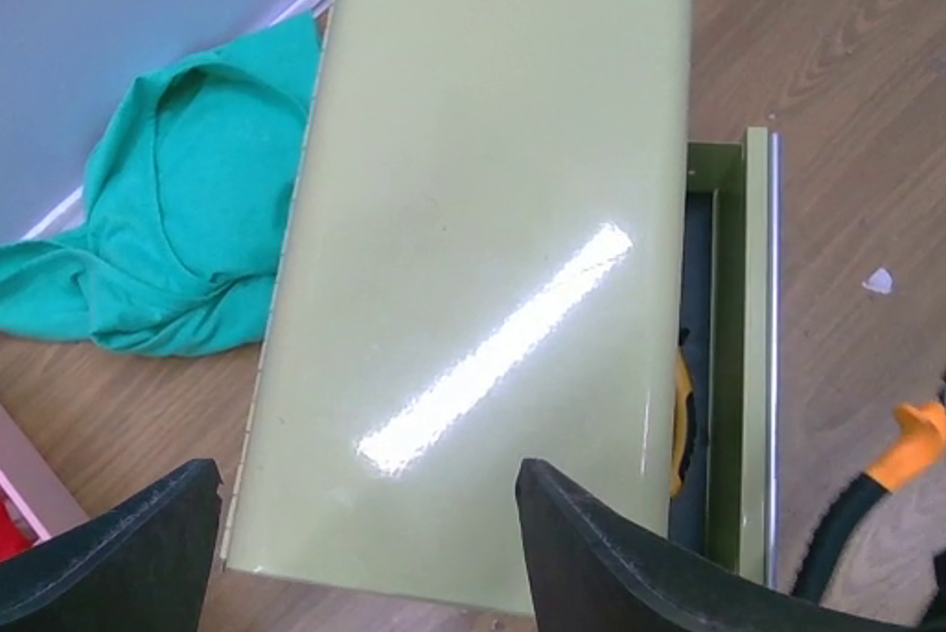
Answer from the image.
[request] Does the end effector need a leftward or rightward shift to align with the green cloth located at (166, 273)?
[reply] The answer is left.
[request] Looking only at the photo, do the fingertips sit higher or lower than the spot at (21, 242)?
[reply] In the photo, the fingertips appear lower than the spot at (21, 242).
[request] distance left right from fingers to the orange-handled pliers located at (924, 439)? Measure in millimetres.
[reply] It comes to 196 mm right.
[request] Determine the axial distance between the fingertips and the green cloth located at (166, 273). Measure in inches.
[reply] 10.2 in along the approach axis.
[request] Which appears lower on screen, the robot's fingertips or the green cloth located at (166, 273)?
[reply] In the photo, the robot's fingertips appear lower than the green cloth located at (166, 273).
